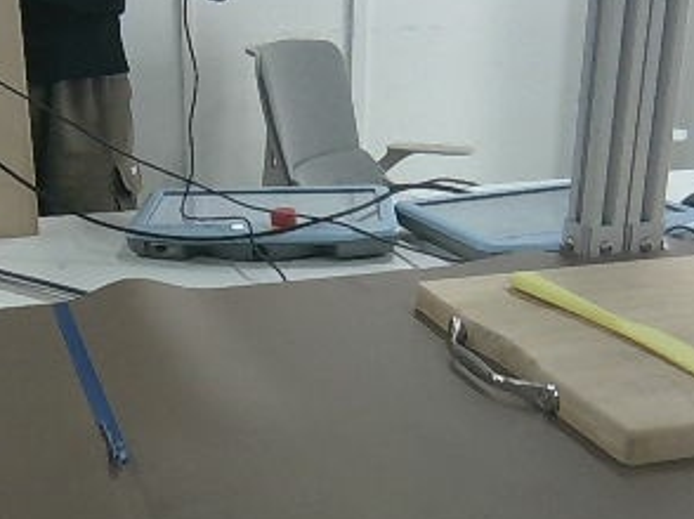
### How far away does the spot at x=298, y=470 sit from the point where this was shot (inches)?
18.9 in

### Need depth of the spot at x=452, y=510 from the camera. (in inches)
17.7 in

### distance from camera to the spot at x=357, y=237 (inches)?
46.5 in

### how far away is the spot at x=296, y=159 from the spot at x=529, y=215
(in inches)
42.2 in

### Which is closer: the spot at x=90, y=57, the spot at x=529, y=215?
the spot at x=529, y=215

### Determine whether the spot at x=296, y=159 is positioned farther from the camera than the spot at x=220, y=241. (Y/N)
Y

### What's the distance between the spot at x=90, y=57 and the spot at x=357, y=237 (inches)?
27.0 in

